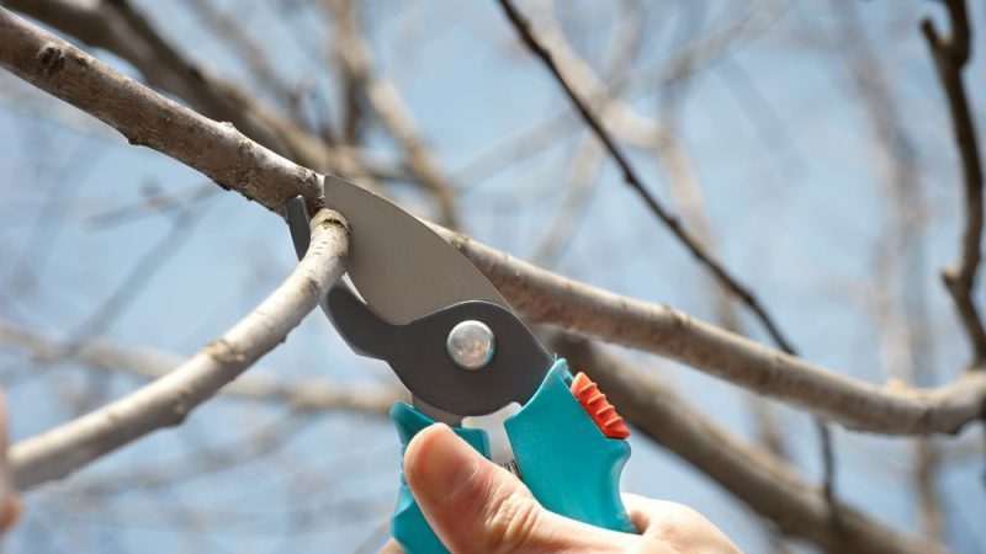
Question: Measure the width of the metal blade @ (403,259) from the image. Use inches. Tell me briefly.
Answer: 0.9 in

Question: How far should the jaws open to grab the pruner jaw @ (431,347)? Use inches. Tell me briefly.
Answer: Somewhere near 1.1 in.

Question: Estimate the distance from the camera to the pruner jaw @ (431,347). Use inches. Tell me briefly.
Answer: I'd say 14.5 in.

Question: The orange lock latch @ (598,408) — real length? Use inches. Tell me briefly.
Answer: 0.8 in.

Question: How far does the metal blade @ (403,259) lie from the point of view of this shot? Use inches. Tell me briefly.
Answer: Estimated at 14.2 in.

